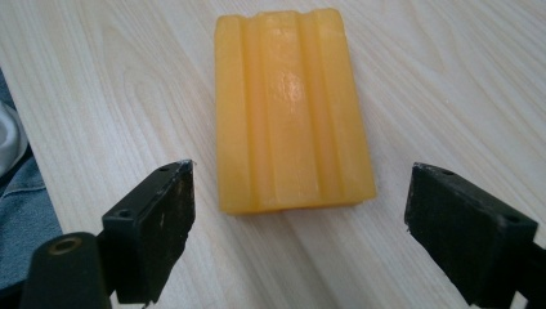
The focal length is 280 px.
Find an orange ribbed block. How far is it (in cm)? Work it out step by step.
Location: (294, 164)
Edges: (216, 116), (357, 104)
Size in the image = √((357 - 216)² + (116 - 104)²) = 142 px
Real size ≈ 6.9 cm
Depth = focal length × real size / size in the image = 280 × 6.9 / 142 = 13.6 cm
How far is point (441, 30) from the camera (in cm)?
18.1
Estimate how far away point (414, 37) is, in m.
0.18
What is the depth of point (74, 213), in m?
0.15
